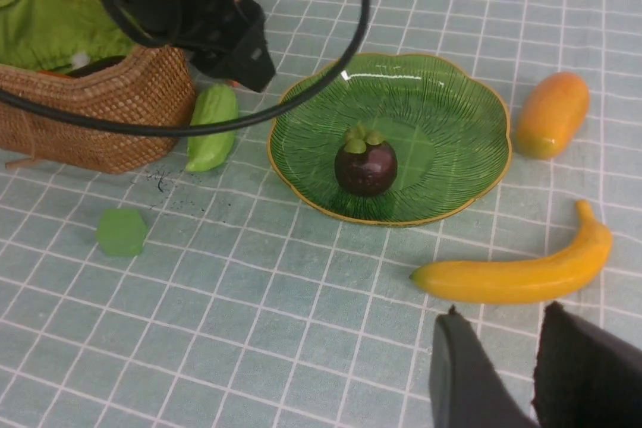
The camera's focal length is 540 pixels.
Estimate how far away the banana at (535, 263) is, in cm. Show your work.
Actual size ≈ 15.7 cm
Opposite edges: (448, 300), (609, 232)
Apparent size = sqrt((609 - 448)^2 + (300 - 232)^2) = 175 px
Depth = focal length * actual size / apparent size = 540 * 15.7 / 175 = 48.4 cm
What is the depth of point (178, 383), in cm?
46.9
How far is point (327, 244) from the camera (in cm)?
53.6
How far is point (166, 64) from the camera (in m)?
0.572
